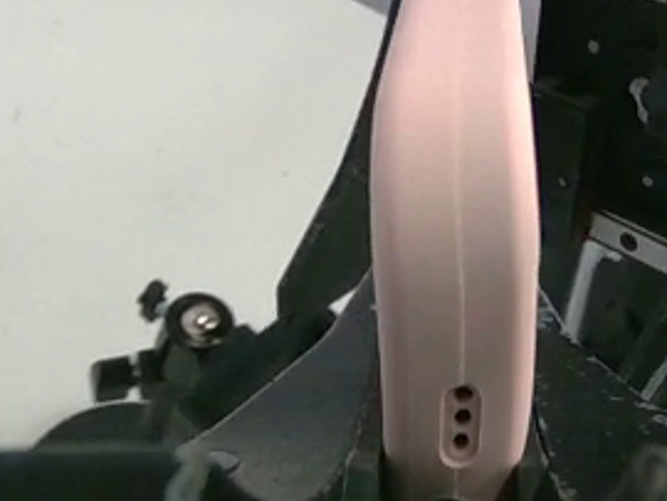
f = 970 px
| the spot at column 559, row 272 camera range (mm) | 301 |
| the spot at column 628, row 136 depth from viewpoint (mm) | 271 |
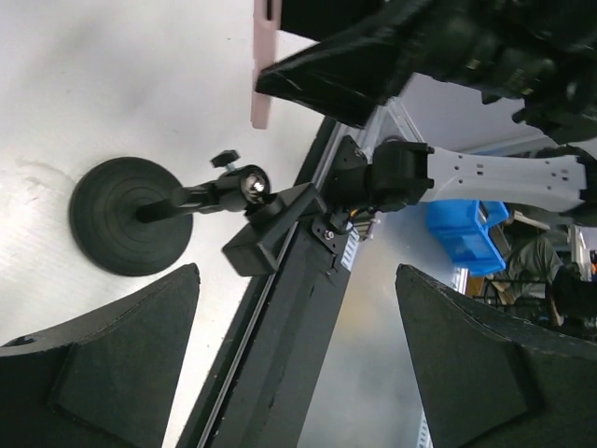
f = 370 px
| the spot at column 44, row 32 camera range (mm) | 304 |
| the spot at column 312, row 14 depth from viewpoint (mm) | 275 |
